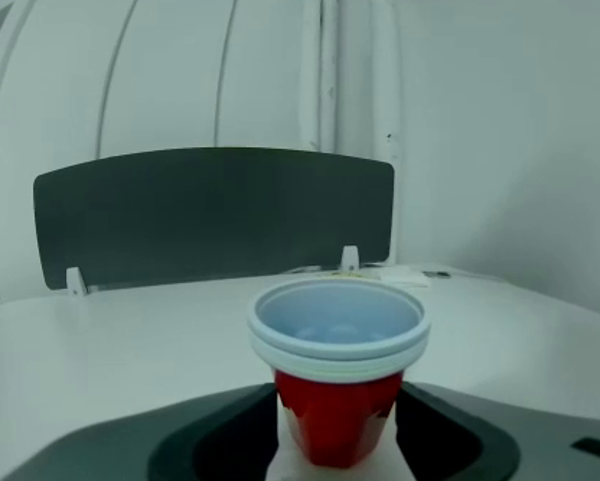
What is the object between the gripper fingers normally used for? Holding drinks.
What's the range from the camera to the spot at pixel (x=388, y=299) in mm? 90 millimetres
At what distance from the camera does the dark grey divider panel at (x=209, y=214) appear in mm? 419 millimetres
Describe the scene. A gripper's dark fingers are on either side of a red plastic cup with a white rim and interior, above a white table. A dark panel stands along the far edge of the table, held by small white brackets. Behind it are pale walls and some vertical white pipes.
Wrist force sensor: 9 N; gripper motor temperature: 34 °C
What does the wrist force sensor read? The wrist force sensor reads 9 N.
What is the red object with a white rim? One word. Cup
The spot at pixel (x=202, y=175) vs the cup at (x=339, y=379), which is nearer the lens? The cup at (x=339, y=379)
